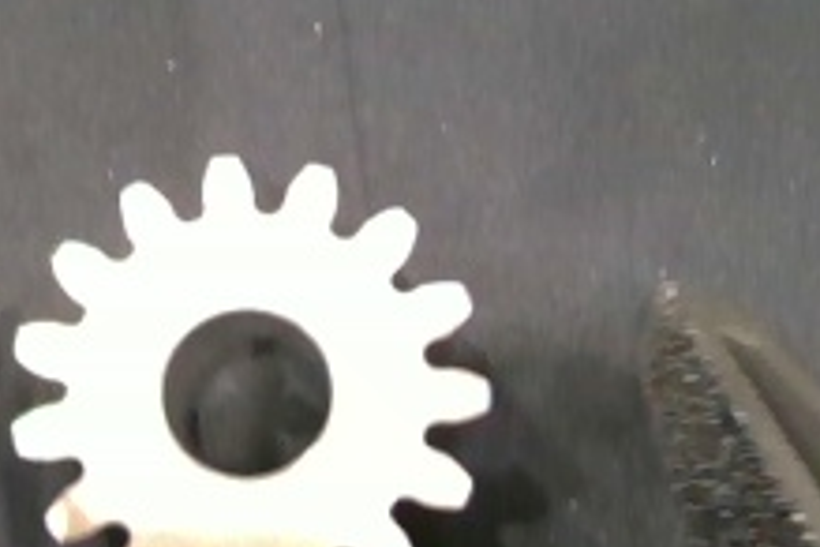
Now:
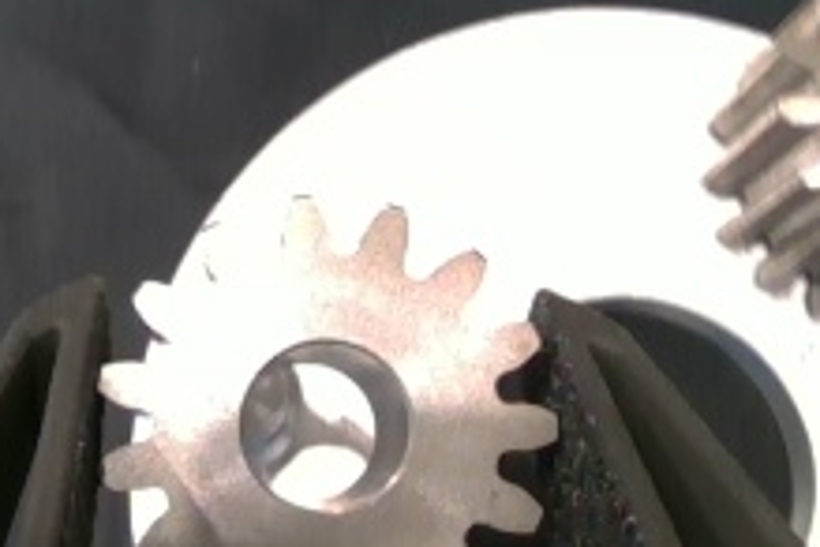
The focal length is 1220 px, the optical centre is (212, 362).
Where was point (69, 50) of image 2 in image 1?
out of view
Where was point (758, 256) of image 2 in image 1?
out of view
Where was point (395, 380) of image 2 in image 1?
moved
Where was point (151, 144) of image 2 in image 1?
out of view
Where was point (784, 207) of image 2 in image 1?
out of view
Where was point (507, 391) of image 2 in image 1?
on the gripper
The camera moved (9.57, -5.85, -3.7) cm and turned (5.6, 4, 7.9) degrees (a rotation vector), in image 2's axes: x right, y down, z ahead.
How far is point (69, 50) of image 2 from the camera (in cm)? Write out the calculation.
In image 1: out of view, so can't triangulate
Estimated depth ≈ 19.1 cm
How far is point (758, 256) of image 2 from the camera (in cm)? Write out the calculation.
In image 1: out of view, so can't triangulate
Estimated depth ≈ 17.5 cm
